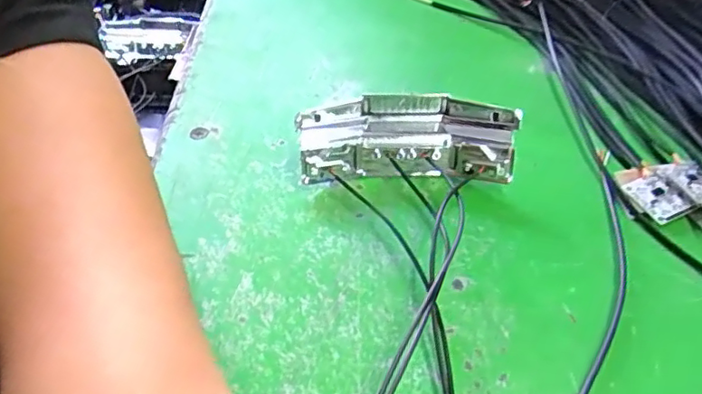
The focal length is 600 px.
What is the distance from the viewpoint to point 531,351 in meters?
0.22

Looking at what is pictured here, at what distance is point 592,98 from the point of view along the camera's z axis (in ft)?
1.08

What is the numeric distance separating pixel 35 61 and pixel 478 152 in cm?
18.2

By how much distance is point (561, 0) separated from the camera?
38.4 cm

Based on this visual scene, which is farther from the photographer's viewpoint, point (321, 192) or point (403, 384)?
point (321, 192)

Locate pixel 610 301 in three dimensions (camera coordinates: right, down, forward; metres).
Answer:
(0.103, 0.041, 0.239)

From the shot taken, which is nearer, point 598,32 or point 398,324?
point 398,324

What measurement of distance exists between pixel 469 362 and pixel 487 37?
9.00 inches

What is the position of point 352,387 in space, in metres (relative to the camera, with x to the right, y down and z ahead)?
(0.000, 0.068, 0.214)

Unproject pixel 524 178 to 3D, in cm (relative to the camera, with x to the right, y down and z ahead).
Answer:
(8.3, -0.9, 28.8)

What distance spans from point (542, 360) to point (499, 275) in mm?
39

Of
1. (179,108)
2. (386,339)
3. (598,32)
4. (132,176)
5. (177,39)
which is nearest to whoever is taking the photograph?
(132,176)

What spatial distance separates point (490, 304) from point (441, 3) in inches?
9.13

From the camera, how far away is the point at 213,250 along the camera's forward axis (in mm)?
259

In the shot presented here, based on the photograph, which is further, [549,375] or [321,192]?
[321,192]

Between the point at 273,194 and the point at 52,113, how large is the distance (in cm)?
10.5

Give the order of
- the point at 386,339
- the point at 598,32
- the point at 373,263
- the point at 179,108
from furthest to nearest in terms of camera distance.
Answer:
the point at 598,32 → the point at 179,108 → the point at 373,263 → the point at 386,339

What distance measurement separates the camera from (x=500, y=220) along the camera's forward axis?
0.875ft

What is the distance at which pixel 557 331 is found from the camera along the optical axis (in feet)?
0.76

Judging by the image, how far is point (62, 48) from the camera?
0.723 ft

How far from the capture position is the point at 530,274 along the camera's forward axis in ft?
0.81

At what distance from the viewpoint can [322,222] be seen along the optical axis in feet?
0.88

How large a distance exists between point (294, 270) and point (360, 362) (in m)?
0.05
